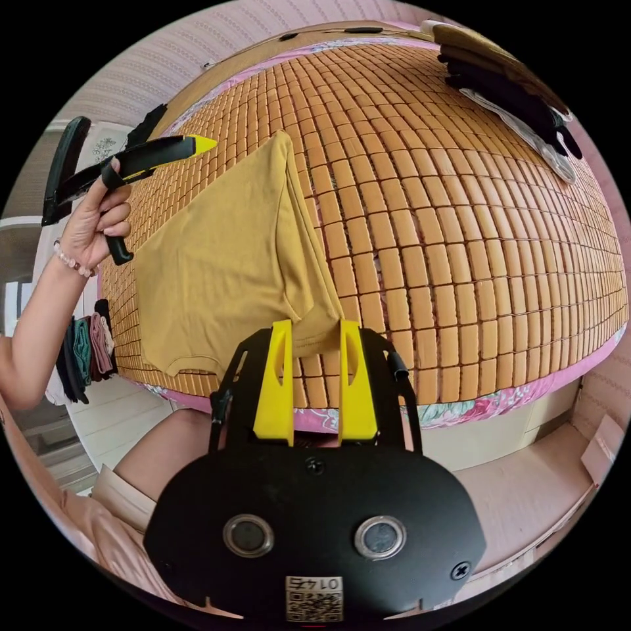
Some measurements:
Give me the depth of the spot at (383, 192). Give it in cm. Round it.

Estimated at 15 cm.

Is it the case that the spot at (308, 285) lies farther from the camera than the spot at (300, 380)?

no

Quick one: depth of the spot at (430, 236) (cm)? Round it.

Its depth is about 14 cm.

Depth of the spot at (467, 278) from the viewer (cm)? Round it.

Approximately 14 cm.

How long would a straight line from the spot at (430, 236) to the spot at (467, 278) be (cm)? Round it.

~5 cm

